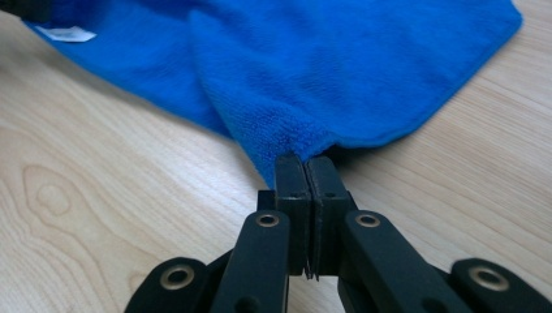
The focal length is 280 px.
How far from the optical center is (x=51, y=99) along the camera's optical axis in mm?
190

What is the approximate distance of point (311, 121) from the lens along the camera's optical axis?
0.14 m

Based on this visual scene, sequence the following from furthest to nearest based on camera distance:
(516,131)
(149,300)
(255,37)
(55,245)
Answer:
(255,37) → (516,131) → (55,245) → (149,300)

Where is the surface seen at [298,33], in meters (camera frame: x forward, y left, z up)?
(0.202, -0.017, 0.088)

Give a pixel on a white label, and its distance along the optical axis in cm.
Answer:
[67, 31], 20.7 cm

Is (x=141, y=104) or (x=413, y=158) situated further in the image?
(x=141, y=104)

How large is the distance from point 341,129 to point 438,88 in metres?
0.07

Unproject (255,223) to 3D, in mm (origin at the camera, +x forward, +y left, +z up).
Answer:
(70, 5, -17)

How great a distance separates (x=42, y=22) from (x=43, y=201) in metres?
0.13

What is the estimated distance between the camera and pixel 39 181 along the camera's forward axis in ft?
0.51

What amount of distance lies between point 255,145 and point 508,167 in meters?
0.13

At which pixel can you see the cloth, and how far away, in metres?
(313, 72), 0.178 metres

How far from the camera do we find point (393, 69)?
18.6 cm

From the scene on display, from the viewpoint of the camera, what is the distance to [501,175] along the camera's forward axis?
145 millimetres

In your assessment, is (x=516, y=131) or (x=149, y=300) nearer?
(x=149, y=300)

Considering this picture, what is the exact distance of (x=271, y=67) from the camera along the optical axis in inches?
7.00

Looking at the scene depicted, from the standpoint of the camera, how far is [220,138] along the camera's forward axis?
0.544 feet

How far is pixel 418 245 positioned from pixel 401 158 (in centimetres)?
4.7

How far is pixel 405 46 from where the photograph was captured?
196 mm
